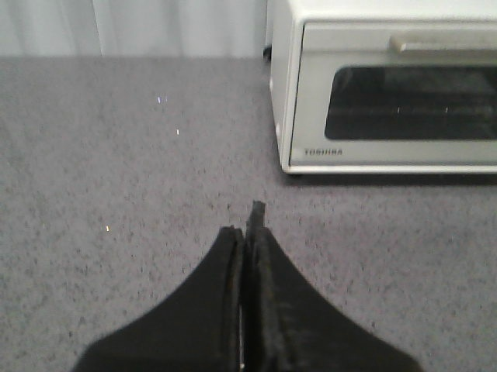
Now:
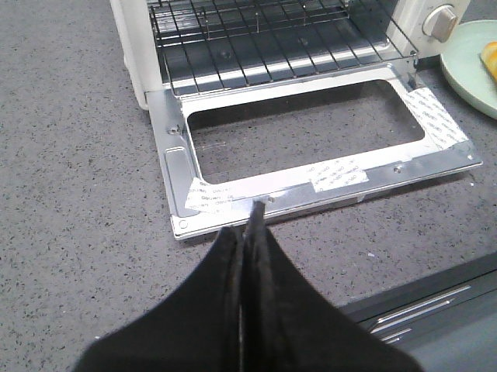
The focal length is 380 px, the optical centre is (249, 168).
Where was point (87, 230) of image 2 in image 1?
hidden
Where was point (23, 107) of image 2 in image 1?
[181, 154]
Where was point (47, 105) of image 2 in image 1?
[200, 156]
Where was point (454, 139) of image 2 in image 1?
out of view
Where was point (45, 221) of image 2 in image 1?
[184, 249]
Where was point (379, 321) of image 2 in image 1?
out of view
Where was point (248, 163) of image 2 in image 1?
[377, 240]
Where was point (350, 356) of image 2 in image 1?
on the gripper
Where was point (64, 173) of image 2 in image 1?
[206, 212]
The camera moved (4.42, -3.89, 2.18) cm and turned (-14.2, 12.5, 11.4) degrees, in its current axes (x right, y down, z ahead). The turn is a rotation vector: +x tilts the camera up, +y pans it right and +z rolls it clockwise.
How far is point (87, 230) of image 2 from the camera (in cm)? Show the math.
Same point in image 1: hidden, so can't triangulate
Depth by eye ≈ 33.1 cm
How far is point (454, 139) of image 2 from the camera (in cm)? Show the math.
Same point in image 1: out of view, so can't triangulate
Depth by eye ≈ 35.5 cm
